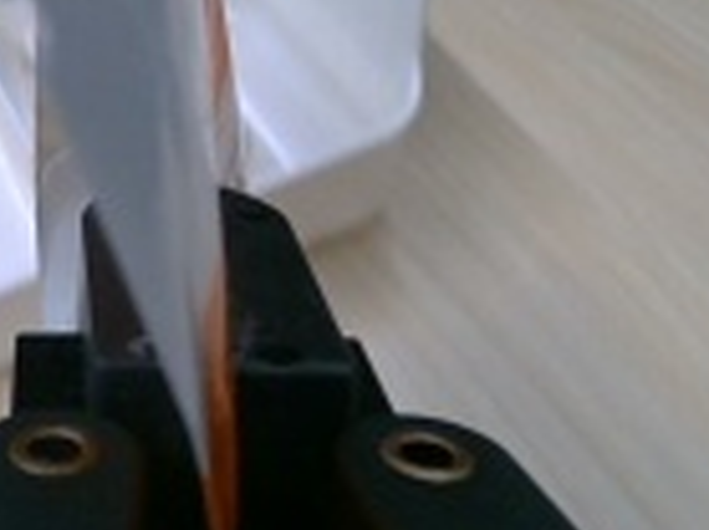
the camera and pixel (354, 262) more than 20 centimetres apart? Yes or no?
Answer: Yes.
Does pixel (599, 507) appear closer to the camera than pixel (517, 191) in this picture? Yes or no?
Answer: Yes.
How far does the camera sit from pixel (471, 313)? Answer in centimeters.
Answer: About 35.6 centimetres.
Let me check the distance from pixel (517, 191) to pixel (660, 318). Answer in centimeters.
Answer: About 6.0 centimetres.
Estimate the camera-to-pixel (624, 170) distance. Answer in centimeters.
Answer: About 39.5 centimetres.
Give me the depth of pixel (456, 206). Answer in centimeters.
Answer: About 38.3 centimetres.
